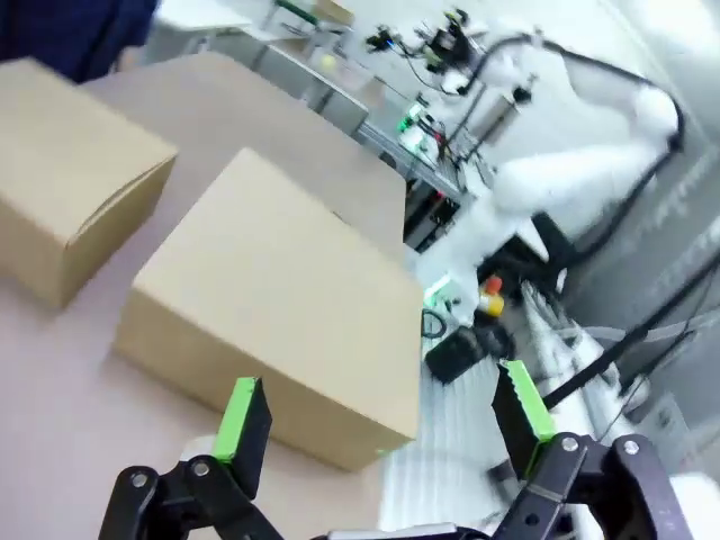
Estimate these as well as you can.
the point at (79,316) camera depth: 0.27 m
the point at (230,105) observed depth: 0.69 m
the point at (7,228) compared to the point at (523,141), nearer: the point at (7,228)
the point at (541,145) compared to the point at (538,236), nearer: the point at (538,236)
